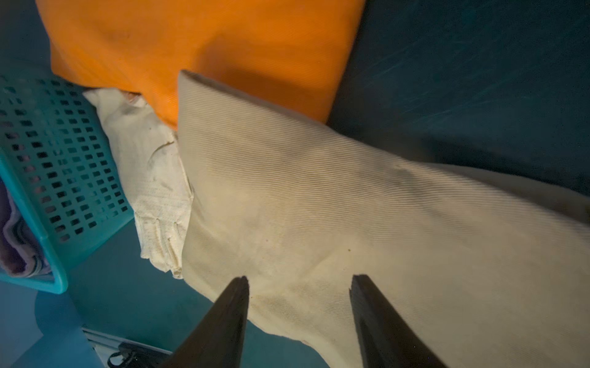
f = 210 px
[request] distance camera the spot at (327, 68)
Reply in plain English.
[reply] About 14.9 cm from the camera.
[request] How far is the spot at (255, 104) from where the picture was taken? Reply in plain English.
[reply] Close to 13.8 cm.
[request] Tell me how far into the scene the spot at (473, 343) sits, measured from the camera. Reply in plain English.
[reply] Roughly 15.9 cm from the viewpoint.
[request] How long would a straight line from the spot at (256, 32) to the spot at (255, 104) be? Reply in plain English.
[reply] 5.0 cm
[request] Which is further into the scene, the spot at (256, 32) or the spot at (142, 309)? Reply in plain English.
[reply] The spot at (142, 309) is further.
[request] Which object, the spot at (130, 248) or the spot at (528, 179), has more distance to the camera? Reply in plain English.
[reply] The spot at (130, 248) is farther.
